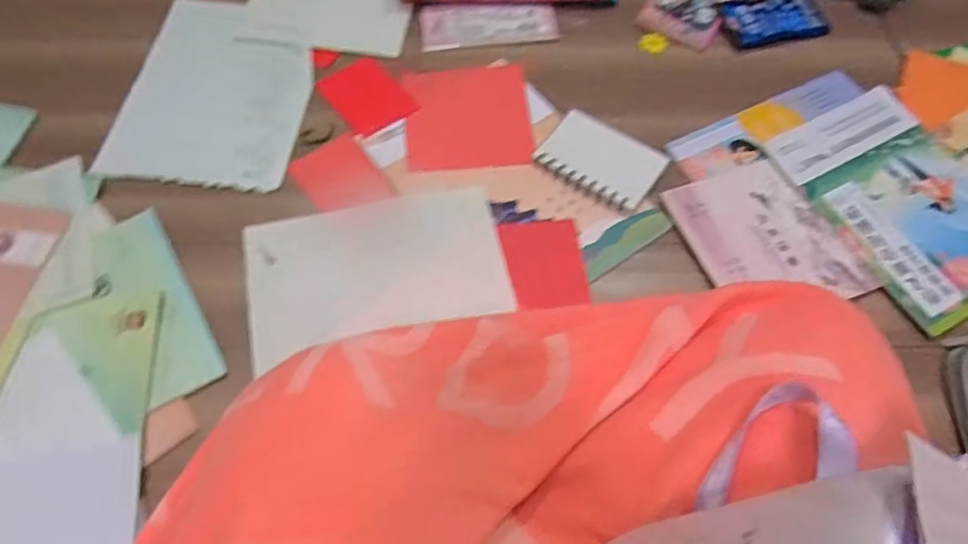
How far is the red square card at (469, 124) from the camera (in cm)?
73.5
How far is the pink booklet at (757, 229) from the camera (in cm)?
66.2
